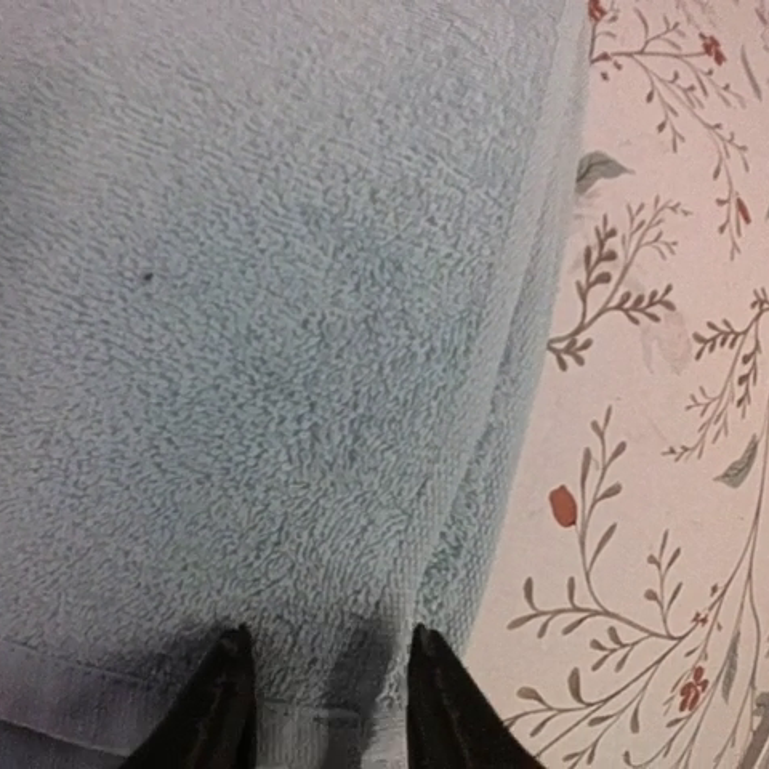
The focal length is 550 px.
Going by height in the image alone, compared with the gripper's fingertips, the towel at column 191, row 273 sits higher.
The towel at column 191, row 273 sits 7.4 cm from the gripper's fingertips.
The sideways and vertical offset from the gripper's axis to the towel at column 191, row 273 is 2.5 cm to the left and 6.4 cm up.
